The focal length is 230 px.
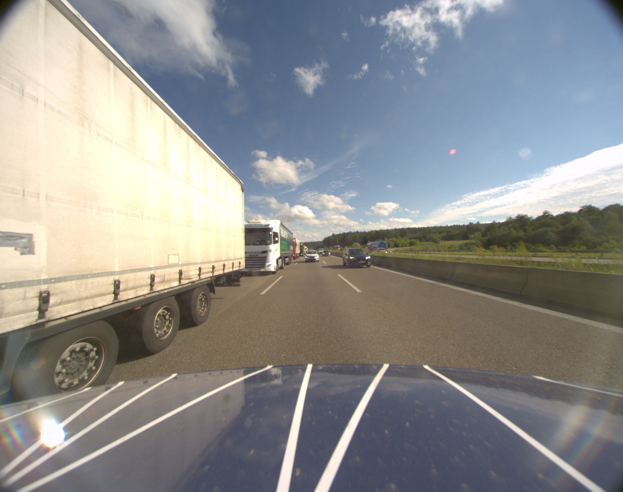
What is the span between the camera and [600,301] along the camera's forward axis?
516 centimetres

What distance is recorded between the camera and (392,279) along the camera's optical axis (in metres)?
12.0

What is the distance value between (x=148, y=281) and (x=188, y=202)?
5.86ft

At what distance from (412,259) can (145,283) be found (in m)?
15.4

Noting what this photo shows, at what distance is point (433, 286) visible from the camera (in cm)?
949

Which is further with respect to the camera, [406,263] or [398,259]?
[398,259]

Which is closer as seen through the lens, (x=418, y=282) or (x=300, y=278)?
(x=418, y=282)

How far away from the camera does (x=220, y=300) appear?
7.92 metres

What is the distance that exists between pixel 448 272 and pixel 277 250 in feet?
34.2

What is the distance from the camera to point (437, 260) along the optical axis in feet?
45.5

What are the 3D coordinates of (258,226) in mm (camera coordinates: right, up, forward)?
(-3507, 1265, 14718)

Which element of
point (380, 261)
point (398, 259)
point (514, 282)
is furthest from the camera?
point (380, 261)

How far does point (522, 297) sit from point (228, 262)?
350 inches

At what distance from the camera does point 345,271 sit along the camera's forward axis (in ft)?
55.6

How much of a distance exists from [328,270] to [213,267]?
13.3m

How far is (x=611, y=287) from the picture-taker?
500 centimetres

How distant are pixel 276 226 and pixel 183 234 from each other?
11659mm

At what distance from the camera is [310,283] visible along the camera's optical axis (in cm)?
1136

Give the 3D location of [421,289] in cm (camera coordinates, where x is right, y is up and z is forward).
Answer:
(438, -174, 898)

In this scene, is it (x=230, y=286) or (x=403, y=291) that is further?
(x=403, y=291)

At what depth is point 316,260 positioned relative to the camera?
32.9 meters

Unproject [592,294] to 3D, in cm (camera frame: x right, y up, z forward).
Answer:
(662, -114, 533)

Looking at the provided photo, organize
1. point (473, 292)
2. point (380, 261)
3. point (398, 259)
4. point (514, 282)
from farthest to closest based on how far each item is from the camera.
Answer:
point (380, 261)
point (398, 259)
point (473, 292)
point (514, 282)
